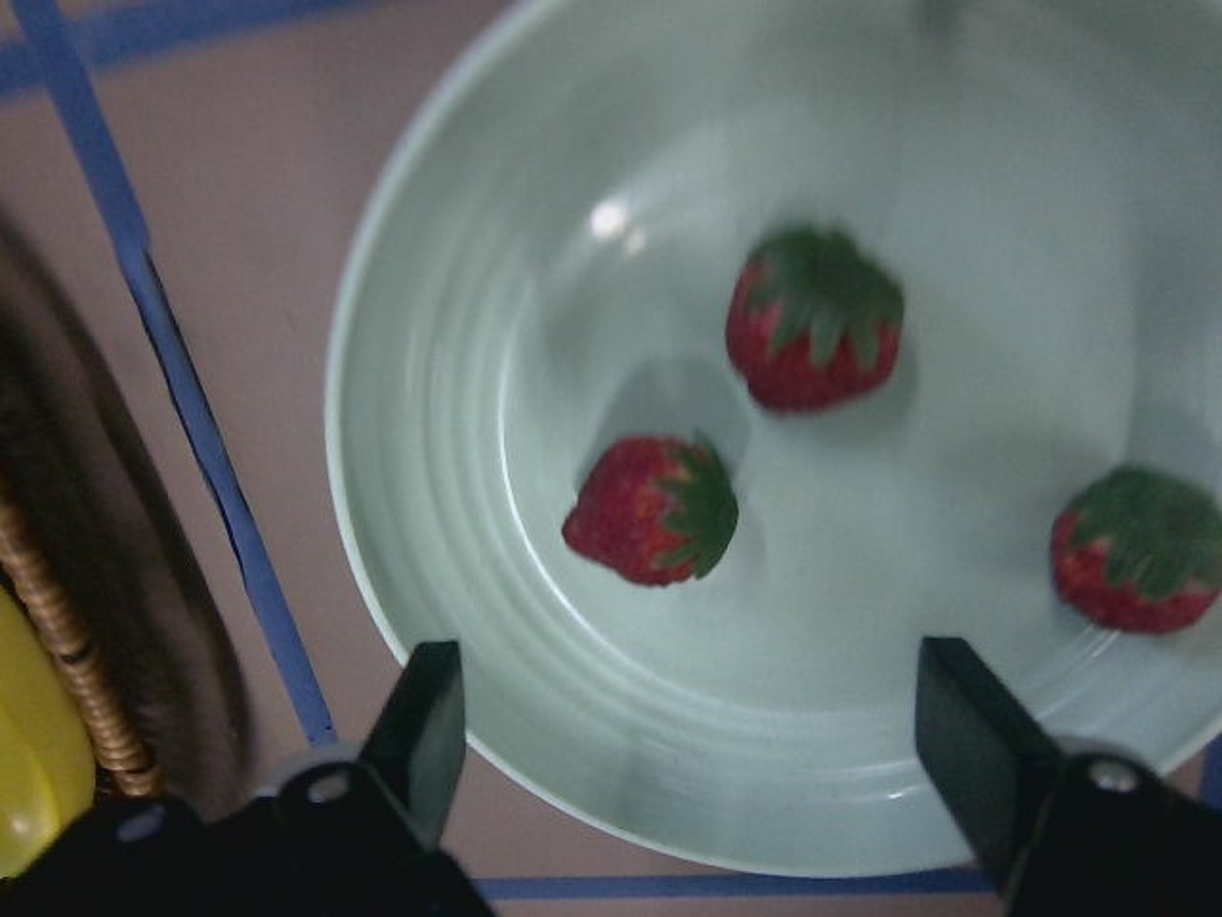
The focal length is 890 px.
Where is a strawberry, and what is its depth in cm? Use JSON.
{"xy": [655, 514], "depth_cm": 17.9}
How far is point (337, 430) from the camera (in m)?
0.181
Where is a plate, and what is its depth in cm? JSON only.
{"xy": [1020, 153], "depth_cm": 15.5}
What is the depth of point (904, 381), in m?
0.179
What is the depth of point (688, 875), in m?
0.261
